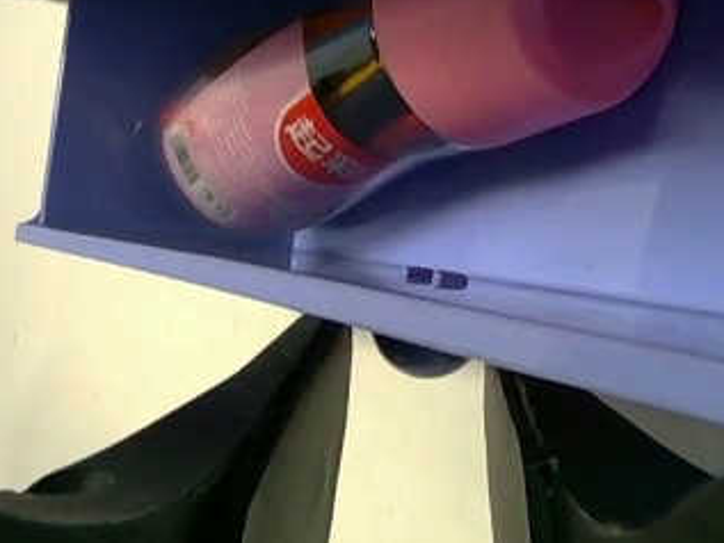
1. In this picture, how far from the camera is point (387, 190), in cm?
20.9 cm
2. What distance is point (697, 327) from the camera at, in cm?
13.7 cm
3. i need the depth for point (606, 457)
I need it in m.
0.084 m
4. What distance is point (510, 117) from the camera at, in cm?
14.4 cm
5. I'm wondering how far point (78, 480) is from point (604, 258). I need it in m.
0.103 m
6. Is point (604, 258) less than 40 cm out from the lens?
yes
